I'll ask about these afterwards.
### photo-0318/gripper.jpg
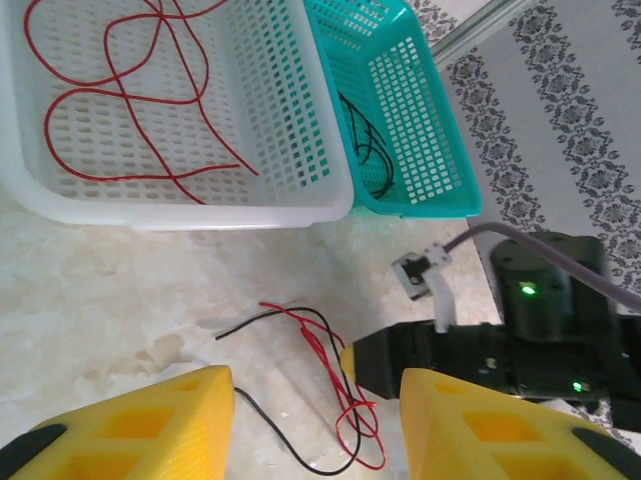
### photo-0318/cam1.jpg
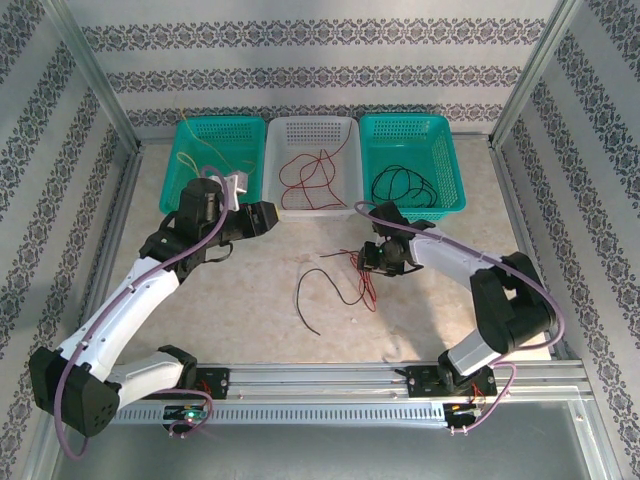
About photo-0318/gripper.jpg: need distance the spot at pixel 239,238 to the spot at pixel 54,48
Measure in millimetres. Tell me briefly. Straight line: 224 mm.
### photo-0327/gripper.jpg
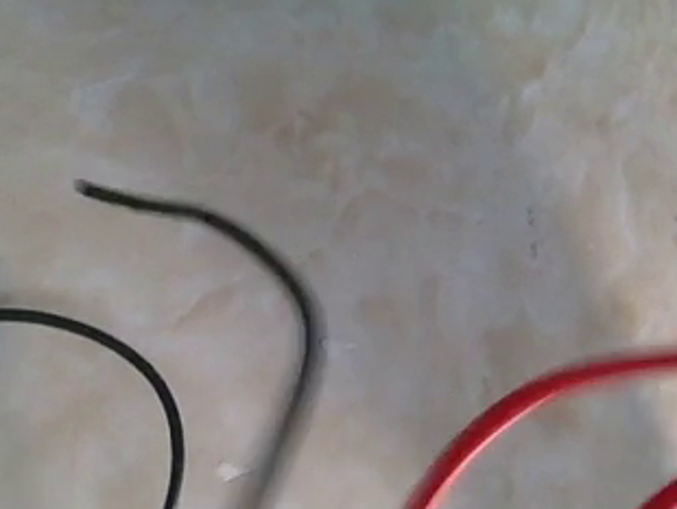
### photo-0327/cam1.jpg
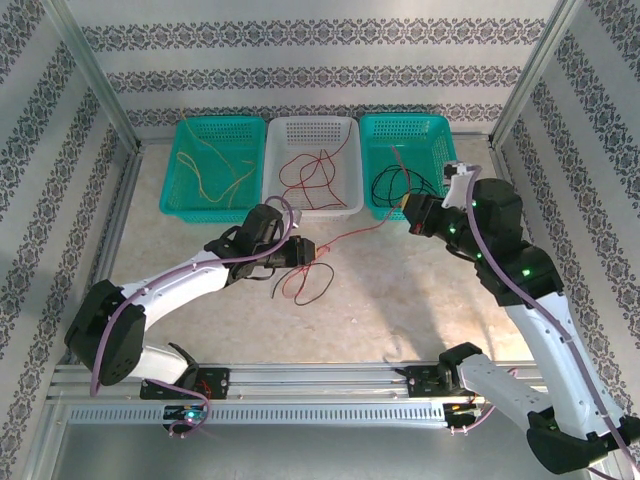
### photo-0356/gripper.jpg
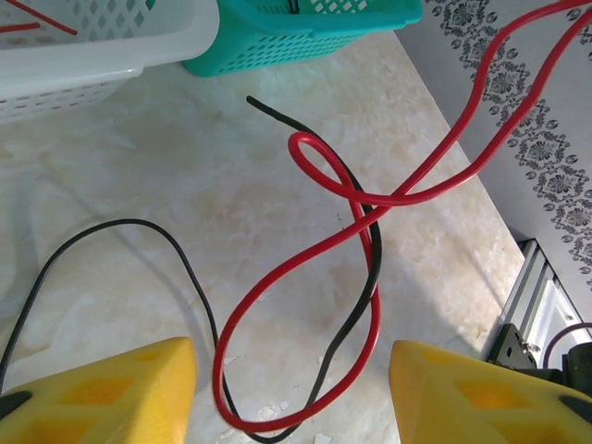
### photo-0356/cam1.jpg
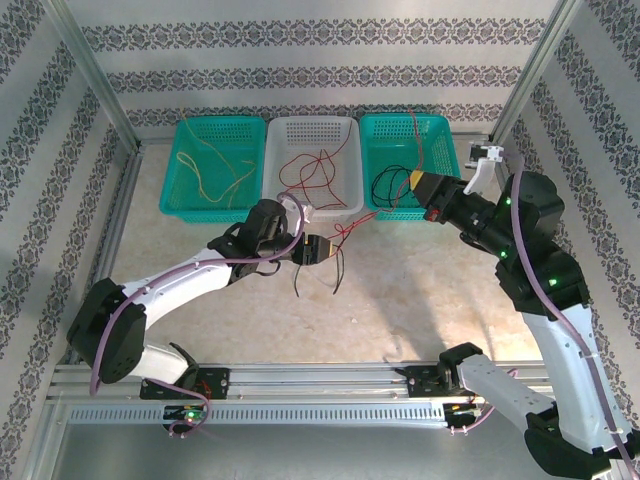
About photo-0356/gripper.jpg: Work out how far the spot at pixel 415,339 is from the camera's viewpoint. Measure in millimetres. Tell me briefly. 360 mm from the camera.
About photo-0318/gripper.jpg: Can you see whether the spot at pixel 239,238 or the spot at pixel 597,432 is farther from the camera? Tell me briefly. Farther: the spot at pixel 239,238
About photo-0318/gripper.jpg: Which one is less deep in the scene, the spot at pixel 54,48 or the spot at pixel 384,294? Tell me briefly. The spot at pixel 54,48 sits closer.
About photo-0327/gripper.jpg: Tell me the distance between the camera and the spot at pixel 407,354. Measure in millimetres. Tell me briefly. Somewhere near 291 mm.
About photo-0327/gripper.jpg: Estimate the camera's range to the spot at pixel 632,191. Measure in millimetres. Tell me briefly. Somewhere near 402 mm.
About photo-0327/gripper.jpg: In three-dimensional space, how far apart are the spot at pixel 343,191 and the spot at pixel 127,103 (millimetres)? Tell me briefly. I get 79 mm.
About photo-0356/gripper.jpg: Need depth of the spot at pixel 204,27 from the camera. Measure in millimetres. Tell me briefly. The depth is 184 mm.
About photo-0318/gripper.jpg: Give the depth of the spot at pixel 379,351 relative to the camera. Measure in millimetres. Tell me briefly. It's roughly 332 mm from the lens.
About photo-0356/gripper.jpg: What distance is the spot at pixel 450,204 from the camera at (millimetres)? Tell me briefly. 483 mm or so.
